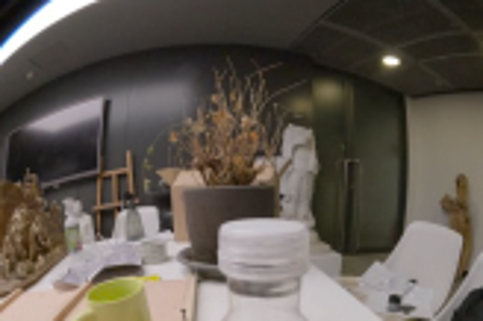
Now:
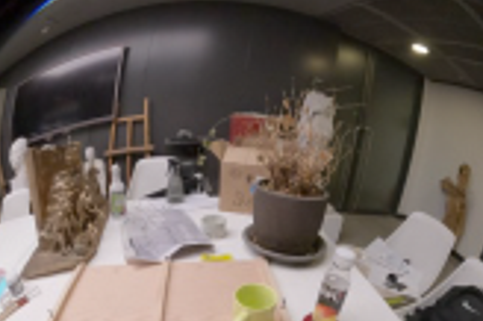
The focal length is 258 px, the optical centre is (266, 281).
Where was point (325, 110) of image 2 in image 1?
[306, 143]
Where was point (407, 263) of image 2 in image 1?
[414, 283]
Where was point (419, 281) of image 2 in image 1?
[430, 299]
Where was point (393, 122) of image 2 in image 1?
[382, 150]
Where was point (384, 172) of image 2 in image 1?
[381, 205]
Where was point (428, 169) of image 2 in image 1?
[426, 192]
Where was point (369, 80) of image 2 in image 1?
[350, 109]
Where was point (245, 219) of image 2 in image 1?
hidden
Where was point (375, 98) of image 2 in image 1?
[359, 127]
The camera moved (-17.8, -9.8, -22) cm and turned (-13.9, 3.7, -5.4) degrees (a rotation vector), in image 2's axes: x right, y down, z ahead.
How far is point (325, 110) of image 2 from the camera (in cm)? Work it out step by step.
Same point in image 1: (306, 143)
Lens distortion: too large to triangulate
Depth by eye ~ 196.4 cm
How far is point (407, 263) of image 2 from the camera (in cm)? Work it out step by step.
Same point in image 1: (414, 283)
Lens distortion: too large to triangulate
Depth by eye ~ 140.9 cm
